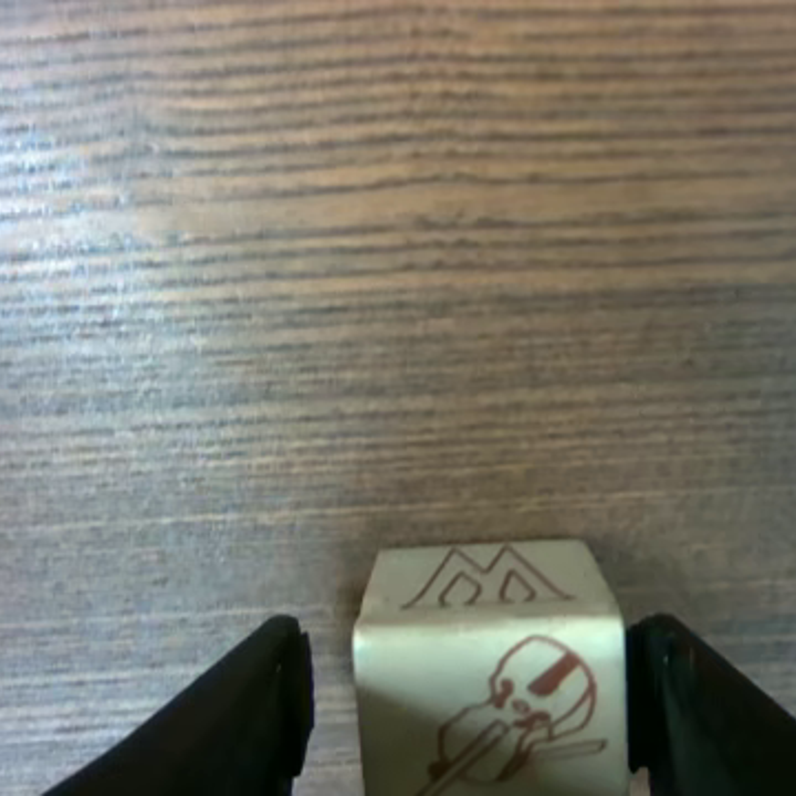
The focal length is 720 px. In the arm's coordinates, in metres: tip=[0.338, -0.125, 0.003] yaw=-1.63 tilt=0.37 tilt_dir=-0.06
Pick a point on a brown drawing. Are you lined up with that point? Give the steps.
Brown drawing: pixel (500, 737)
Where the gripper would land: (472, 653)
Error right in the image ≈ 0.003 m
Error up in the image ≈ -0.004 m
Image right, in the arm's axes = (cos(yaw), sin(yaw)) = (cos(-1.63), sin(-1.63)) = (-0.059, -0.998)
Image up, in the arm's axes = (-sin(yaw), cos(yaw)) = (0.998, -0.059)
Move = error right × image right + error up × image up = 0.003 × (-0.059, -0.998) + (-0.004) × (0.998, -0.059) = (-0.004, -0.003) m
Goal = tip + move = (0.338, -0.125) + (-0.004, -0.003) = (0.334, -0.128) m
Distance to move = √((-0.004)² + (-0.003)²) = 0.005 m
Lined up (within 0.02 m)? 0.005 < 0.02, so yes
